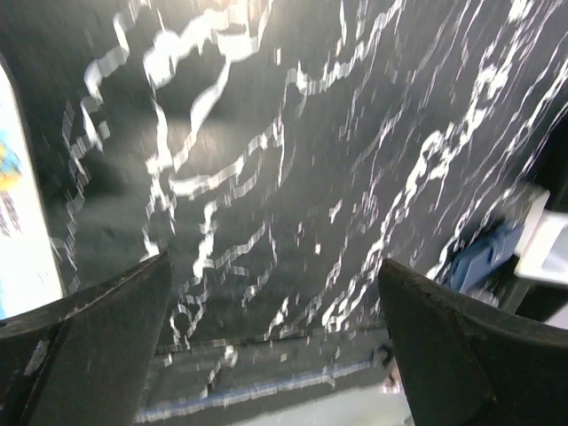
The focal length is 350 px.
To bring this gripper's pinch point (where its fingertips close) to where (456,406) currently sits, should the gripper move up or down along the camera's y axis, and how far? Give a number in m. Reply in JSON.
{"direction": "down", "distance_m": 0.026}

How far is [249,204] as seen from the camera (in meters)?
0.217

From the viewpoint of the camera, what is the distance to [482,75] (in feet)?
0.873

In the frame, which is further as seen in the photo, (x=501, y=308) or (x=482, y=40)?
(x=501, y=308)

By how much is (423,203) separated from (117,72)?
0.275m

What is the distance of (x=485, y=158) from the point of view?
33.8 centimetres

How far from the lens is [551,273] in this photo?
492mm

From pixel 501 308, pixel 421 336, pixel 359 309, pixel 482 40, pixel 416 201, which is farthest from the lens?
pixel 501 308

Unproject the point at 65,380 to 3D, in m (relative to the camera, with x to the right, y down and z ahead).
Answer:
(-0.046, 0.036, 0.075)

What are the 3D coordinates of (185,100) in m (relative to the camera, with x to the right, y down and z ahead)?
(-0.043, -0.054, 0.164)

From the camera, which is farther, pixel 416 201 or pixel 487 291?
pixel 487 291

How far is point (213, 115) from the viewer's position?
0.571 feet

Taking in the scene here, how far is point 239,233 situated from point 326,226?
0.245 feet

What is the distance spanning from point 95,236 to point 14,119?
0.214 feet

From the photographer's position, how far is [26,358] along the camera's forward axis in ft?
0.208

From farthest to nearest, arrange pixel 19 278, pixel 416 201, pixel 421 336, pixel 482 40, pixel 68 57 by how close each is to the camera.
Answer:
pixel 416 201 → pixel 482 40 → pixel 19 278 → pixel 68 57 → pixel 421 336

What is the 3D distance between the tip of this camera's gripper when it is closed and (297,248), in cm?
11.7

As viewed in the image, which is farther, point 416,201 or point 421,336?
point 416,201

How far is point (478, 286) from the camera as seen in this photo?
534mm

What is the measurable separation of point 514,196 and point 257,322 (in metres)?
0.353

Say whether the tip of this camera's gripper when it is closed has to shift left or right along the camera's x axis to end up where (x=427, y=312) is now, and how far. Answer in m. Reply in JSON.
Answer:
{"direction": "right", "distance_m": 0.044}

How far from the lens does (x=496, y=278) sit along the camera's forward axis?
0.560 m

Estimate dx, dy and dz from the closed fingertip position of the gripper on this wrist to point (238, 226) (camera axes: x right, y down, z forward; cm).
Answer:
(-2.3, -1.2, 7.3)

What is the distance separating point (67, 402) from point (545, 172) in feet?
1.702

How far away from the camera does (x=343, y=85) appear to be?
205mm

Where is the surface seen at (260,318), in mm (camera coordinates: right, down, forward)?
(-14, 85, 288)

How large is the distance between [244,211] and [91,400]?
0.471ft
